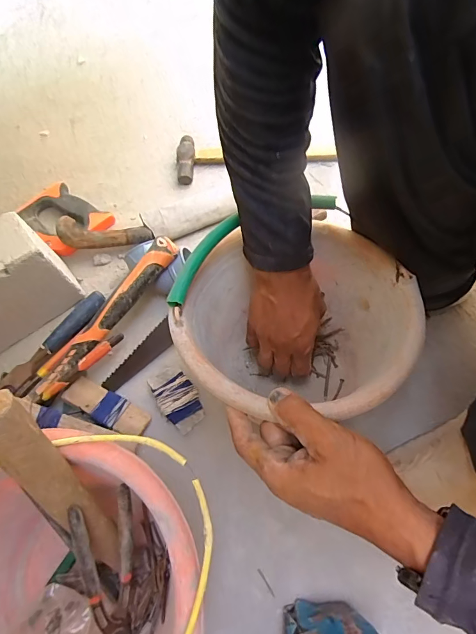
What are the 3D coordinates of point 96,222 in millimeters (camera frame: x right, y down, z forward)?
(-226, -152, 617)

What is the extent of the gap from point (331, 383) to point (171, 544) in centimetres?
28.4

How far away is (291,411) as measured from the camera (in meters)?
0.303

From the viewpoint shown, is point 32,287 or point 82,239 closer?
point 32,287

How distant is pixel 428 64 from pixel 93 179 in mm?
581

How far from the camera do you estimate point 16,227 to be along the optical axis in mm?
470

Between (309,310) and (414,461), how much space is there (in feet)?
0.725

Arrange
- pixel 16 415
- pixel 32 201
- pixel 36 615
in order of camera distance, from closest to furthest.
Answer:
pixel 16 415
pixel 36 615
pixel 32 201

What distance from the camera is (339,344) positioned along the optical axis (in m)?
0.528

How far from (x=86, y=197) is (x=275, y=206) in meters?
0.413

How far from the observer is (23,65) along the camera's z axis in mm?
770

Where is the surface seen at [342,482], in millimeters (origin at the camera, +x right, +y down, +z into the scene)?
(72, 114, 265)

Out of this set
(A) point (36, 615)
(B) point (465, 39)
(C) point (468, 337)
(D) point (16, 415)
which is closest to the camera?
(B) point (465, 39)

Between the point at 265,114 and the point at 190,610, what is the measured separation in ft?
1.251

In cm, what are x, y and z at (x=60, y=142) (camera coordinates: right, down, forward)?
(-32.2, -31.7, 69.7)

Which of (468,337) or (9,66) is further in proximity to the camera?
(9,66)

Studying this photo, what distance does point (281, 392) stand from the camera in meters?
0.321

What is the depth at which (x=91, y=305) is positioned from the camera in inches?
21.87

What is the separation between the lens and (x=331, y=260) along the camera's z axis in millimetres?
500

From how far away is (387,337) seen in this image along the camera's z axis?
1.365ft

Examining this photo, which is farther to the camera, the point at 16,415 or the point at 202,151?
the point at 202,151

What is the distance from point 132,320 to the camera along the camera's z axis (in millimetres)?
572

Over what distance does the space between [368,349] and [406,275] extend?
98mm
